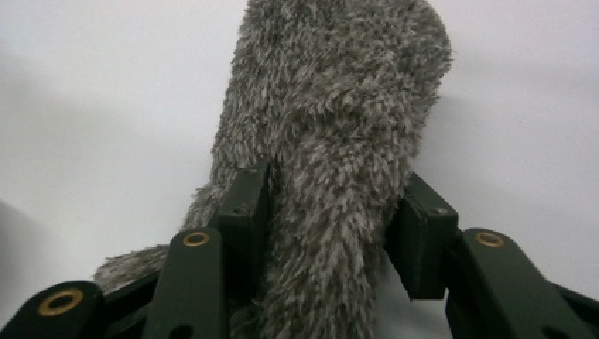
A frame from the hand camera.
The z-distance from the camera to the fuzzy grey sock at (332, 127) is 80 mm.
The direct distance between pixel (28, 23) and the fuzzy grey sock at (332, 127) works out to 270 mm.
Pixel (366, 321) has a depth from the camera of 67 mm.
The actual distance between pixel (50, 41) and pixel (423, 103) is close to 249 mm.
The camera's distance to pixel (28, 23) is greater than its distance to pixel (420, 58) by 140 mm.
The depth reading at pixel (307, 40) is 92 mm.
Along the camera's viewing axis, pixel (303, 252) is 73 mm out.
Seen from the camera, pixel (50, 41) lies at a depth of 209 mm.
